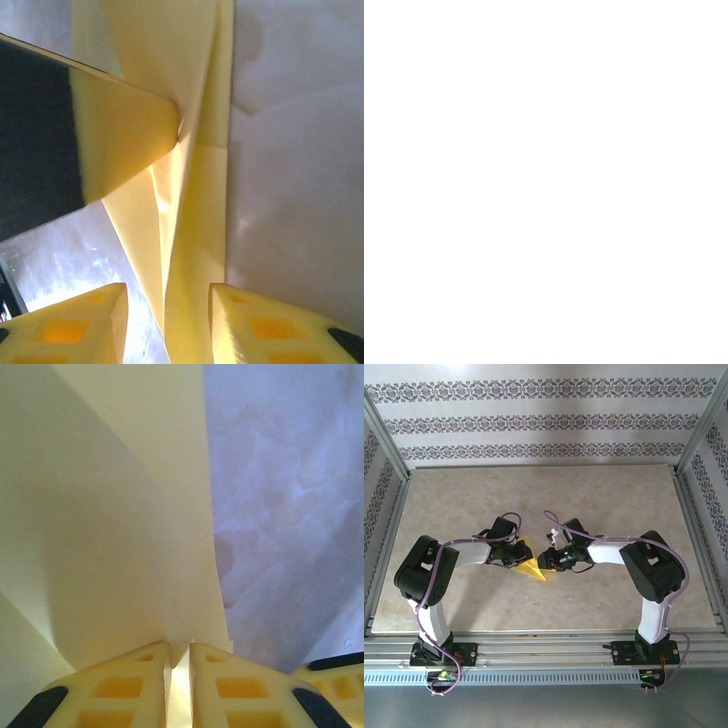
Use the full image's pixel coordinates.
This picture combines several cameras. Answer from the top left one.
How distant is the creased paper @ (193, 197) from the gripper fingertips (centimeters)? I estimate 3.5 centimeters.
